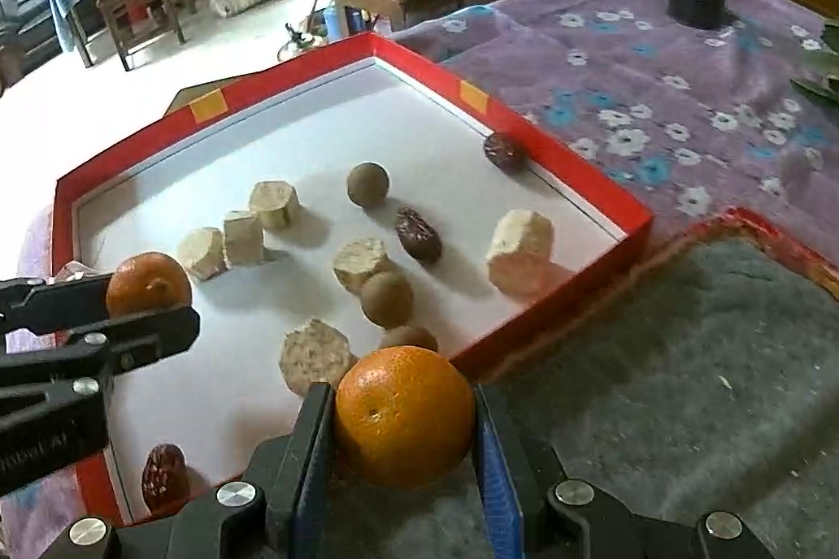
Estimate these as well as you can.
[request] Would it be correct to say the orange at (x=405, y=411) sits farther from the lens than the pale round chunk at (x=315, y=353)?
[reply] No
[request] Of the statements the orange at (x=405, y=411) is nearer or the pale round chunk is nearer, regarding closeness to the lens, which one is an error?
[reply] The pale round chunk is nearer
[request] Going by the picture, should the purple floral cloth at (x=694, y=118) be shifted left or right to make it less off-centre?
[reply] Left
